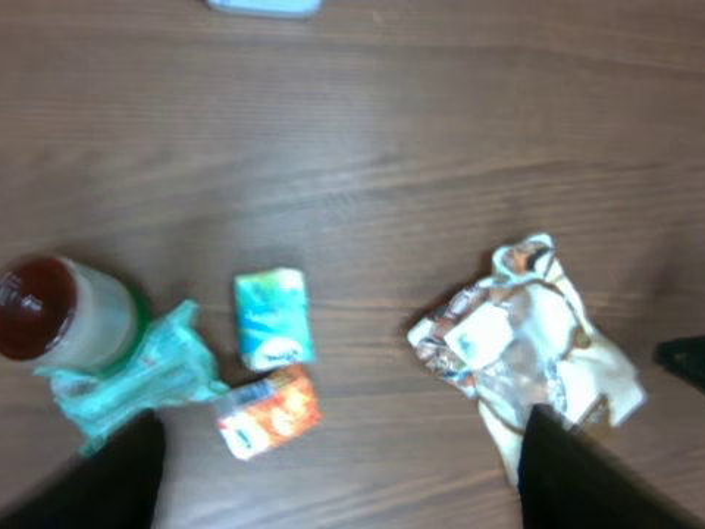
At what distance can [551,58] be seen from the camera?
0.437m

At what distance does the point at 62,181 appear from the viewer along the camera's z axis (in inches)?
13.61

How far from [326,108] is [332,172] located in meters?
0.053

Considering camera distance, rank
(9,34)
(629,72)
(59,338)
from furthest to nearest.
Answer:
(629,72) > (9,34) > (59,338)

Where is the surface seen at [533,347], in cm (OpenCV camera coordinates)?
(15.5, 7.1, 41.8)

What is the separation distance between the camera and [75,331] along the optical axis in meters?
0.265

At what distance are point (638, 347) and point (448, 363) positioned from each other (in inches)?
8.30

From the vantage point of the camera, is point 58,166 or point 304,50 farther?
point 304,50

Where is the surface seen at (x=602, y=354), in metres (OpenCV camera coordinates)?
(0.228, 0.083, 0.446)

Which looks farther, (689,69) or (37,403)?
(689,69)

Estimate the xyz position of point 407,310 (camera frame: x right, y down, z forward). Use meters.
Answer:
(0.047, 0.040, 0.415)

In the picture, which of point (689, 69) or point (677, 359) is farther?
point (689, 69)

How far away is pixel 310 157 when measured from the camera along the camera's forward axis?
38.9 cm

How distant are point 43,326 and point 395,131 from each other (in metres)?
0.296

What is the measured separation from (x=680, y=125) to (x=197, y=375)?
0.497 metres

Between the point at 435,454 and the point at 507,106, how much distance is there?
0.316 meters

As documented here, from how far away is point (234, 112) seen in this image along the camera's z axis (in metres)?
0.373

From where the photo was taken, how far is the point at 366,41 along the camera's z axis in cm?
39.6

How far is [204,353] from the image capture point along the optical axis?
34.6 centimetres

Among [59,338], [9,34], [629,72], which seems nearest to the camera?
[59,338]

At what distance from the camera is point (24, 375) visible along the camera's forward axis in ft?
1.133

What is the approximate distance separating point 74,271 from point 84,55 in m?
0.180

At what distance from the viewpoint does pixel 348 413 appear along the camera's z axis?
407mm
